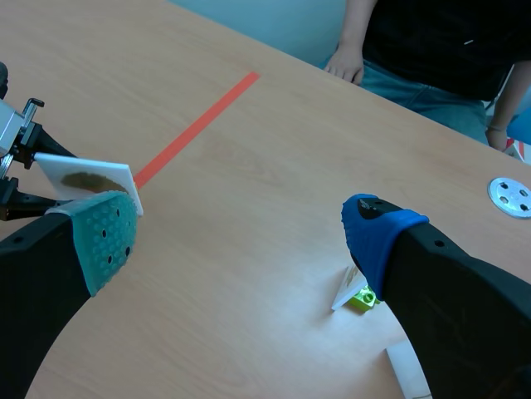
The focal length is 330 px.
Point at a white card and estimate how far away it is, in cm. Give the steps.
Position in the image: (69, 174)
Edge pixels: (44, 172), (137, 190)
Apparent size = √((137 - 44)² + (190 - 172)²) = 95 px
True size ≈ 9.4 cm
Depth = focal length × true size / apparent size = 330 × 9.4 / 95 = 32.7 cm
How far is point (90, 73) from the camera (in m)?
0.54
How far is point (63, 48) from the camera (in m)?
0.56
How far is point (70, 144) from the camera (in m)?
0.45
